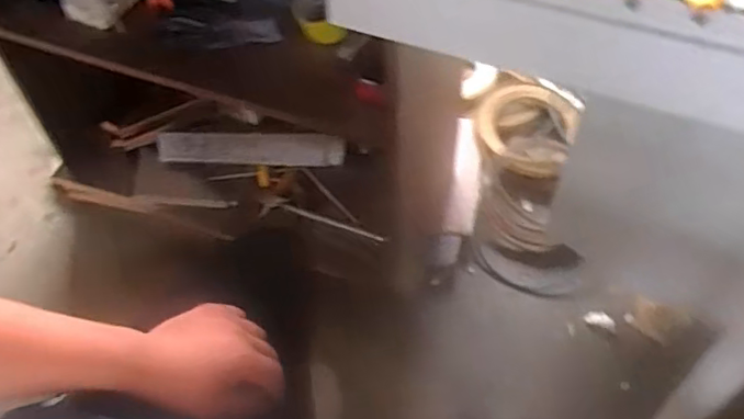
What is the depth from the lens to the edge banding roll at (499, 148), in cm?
155.7
